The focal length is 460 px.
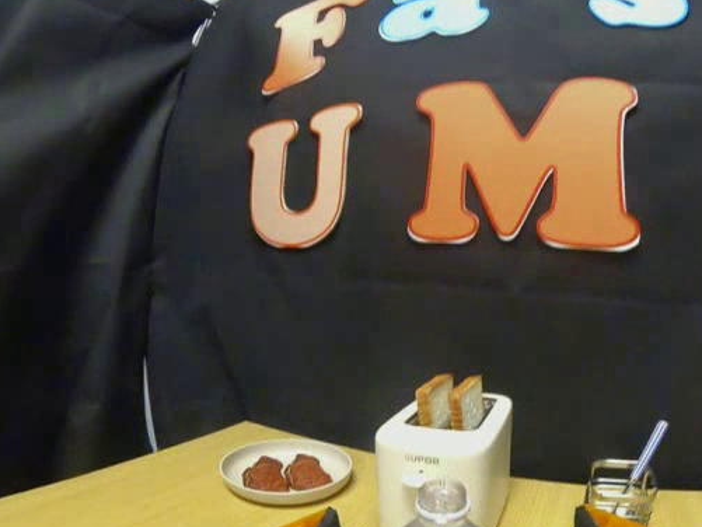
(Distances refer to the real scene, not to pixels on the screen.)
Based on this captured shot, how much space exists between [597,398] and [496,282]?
0.22 meters

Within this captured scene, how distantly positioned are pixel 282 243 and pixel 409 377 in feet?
1.15

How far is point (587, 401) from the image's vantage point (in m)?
0.50

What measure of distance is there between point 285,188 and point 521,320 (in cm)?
49.1

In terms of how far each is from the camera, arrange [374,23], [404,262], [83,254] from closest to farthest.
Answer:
[404,262] < [374,23] < [83,254]

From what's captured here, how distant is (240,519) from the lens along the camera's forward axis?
444 mm

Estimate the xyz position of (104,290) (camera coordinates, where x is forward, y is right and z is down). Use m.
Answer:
(0.944, -0.572, 0.046)

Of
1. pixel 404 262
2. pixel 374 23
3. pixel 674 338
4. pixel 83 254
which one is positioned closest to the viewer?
pixel 674 338

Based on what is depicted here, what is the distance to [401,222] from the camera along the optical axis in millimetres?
666

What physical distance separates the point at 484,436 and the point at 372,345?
0.34 metres

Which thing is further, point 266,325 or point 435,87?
point 266,325

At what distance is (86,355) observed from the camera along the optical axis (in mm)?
896

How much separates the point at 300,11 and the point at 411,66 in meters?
0.43

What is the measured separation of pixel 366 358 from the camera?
69.6cm

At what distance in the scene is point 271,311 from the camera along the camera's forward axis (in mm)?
822

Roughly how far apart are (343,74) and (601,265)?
1.917ft

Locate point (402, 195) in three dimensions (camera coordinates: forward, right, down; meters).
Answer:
(0.668, 0.072, -0.115)

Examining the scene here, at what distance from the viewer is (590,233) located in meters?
0.51

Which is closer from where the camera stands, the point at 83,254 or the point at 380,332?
the point at 380,332

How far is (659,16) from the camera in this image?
0.49 m

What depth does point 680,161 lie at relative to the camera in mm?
457

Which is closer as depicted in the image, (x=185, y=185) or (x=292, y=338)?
(x=292, y=338)

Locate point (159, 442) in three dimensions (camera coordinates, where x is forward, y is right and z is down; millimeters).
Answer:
(987, -501, 469)
